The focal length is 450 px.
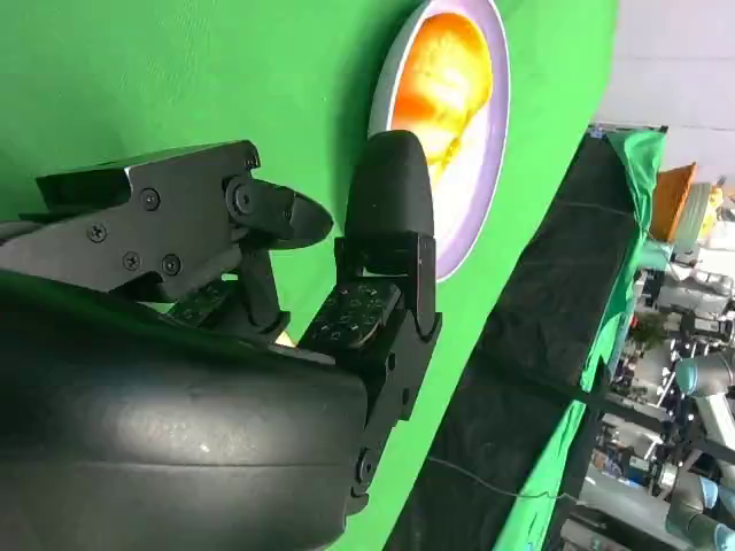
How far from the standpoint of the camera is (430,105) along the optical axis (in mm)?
295

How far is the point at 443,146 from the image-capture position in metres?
0.319

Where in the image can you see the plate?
(473, 195)

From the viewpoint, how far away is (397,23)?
28.2 cm

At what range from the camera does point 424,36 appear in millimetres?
278

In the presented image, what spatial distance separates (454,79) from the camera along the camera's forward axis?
301 millimetres
